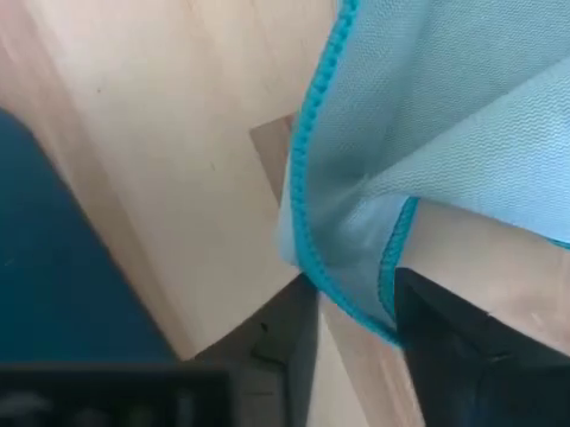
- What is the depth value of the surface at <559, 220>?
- 3.7 in
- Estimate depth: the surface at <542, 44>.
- 3.4 in
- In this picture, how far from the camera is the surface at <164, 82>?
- 4.8 in
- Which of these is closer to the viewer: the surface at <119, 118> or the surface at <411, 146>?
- the surface at <411, 146>
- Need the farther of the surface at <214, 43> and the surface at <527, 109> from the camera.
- the surface at <214, 43>
